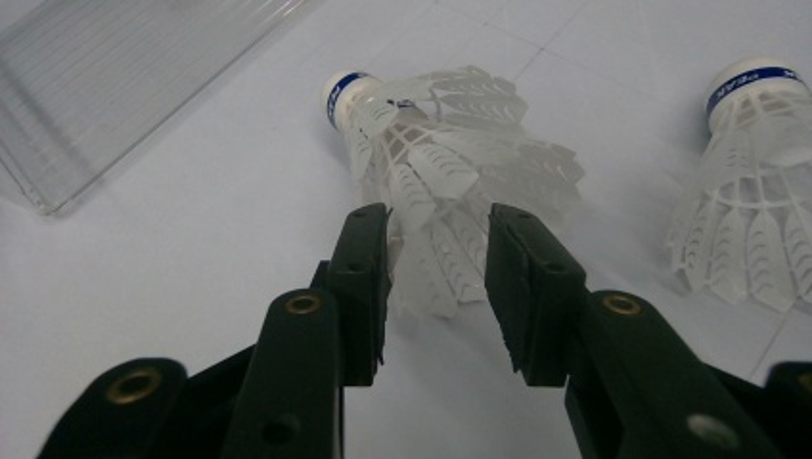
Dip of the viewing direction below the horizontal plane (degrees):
64°
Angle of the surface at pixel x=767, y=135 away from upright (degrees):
35°
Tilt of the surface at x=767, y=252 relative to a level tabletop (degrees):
0°
